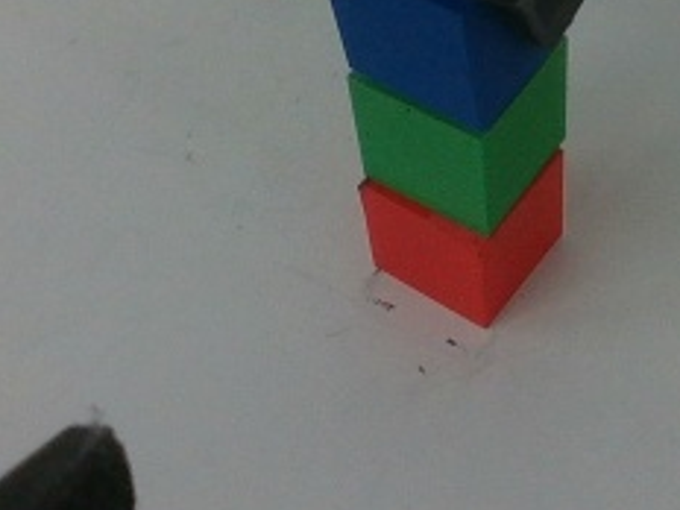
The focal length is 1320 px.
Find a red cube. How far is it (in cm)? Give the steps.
Position in the image: (464, 247)
Edge pixels: (373, 262), (561, 232)
Apparent size = sqrt((561 - 373)**2 + (262 - 232)**2) = 190 px
Actual size ~ 6.9 cm
Depth = focal length * actual size / apparent size = 1320 * 6.9 / 190 = 47.9 cm
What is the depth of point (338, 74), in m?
0.55
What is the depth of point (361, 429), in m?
0.45
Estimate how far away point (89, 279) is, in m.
0.49
